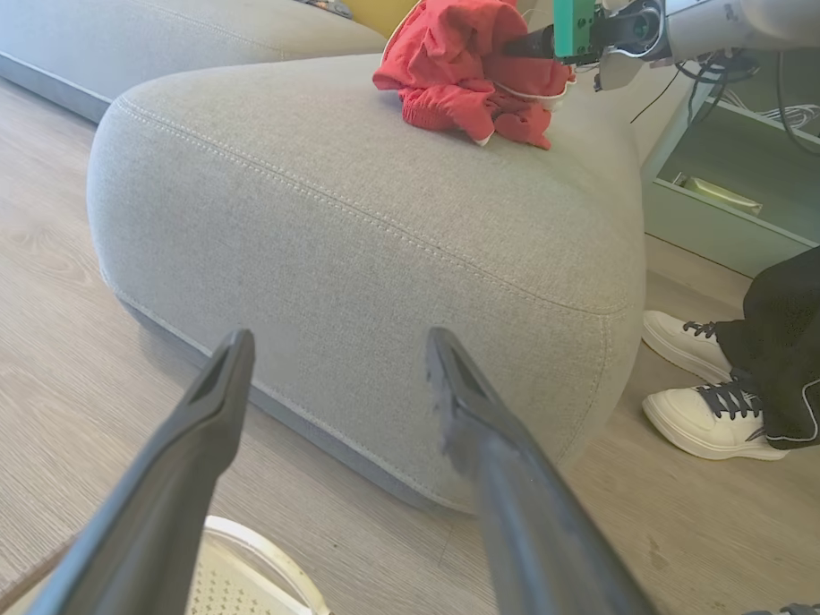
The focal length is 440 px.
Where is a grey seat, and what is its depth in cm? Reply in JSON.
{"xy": [355, 205], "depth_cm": 34.2}
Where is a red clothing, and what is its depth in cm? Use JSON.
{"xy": [472, 70], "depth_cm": 41.9}
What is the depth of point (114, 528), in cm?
6.1
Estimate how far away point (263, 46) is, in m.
0.772
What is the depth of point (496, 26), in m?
0.411
